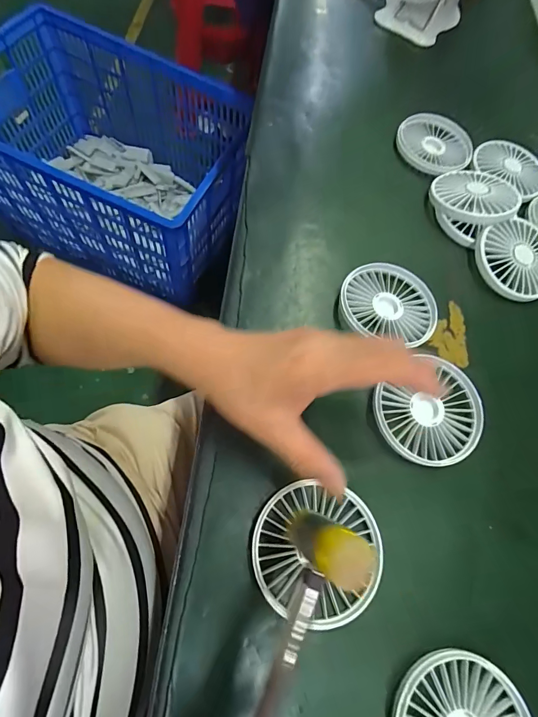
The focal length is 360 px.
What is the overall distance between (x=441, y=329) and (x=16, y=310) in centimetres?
34.8

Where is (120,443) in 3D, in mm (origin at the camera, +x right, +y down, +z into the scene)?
(-176, 100, 426)

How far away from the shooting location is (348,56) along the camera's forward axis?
49.2 centimetres

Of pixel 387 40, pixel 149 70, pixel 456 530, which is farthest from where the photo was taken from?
pixel 149 70

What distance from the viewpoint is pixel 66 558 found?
0.671 ft

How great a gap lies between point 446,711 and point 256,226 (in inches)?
15.58

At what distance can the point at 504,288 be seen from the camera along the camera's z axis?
1.157 feet

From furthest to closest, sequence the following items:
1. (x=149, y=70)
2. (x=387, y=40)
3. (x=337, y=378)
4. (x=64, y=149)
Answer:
(x=64, y=149), (x=149, y=70), (x=387, y=40), (x=337, y=378)

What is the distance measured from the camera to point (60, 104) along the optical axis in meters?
1.029

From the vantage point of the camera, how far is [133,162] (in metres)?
1.156

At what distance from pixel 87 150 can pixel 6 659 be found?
1361mm

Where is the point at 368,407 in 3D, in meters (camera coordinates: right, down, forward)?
(0.083, 0.041, 0.300)

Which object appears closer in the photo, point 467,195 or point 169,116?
point 467,195

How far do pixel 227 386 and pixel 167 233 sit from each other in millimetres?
645

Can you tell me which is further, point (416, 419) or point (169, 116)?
point (169, 116)

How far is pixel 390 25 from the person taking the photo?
526mm

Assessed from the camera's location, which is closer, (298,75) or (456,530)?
(456,530)

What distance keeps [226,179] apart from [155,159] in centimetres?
52.8

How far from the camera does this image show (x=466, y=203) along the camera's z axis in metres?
0.372

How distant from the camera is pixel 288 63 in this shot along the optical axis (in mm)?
466

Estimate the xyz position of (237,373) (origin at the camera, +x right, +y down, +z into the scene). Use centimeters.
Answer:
(-1.9, 0.9, 21.6)

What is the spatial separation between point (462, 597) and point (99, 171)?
1369mm

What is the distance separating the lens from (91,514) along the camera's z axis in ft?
0.939
